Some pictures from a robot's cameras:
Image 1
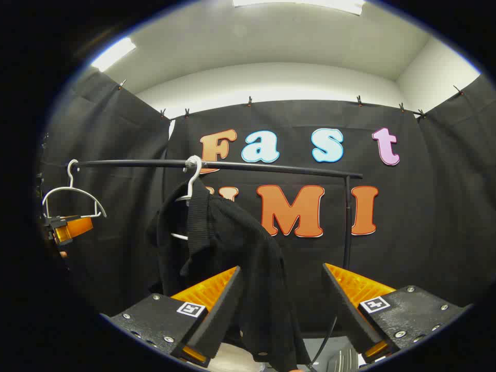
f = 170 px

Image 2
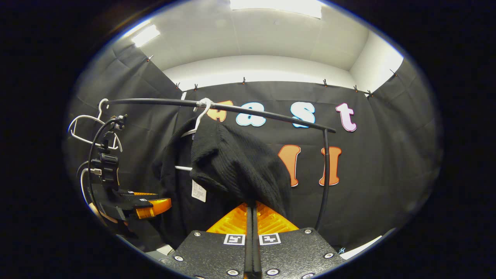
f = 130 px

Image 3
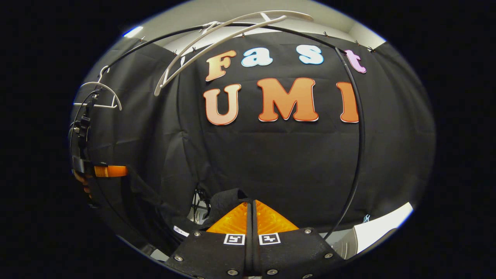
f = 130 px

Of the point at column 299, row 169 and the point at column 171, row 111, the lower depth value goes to the point at column 299, row 169.
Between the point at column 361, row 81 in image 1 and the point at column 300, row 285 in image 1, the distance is 200.6 centimetres.
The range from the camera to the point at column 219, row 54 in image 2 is 199.2 centimetres.
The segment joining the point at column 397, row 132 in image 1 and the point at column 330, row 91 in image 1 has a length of 68.5 centimetres.
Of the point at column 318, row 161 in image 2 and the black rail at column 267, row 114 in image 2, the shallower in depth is the black rail at column 267, row 114 in image 2.
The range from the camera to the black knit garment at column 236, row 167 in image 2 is 13.6 centimetres.
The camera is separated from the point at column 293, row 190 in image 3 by 77.9 centimetres.
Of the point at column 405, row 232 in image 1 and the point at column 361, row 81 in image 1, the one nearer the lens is the point at column 405, row 232 in image 1.
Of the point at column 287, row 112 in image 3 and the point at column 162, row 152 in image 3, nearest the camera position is the point at column 287, row 112 in image 3.
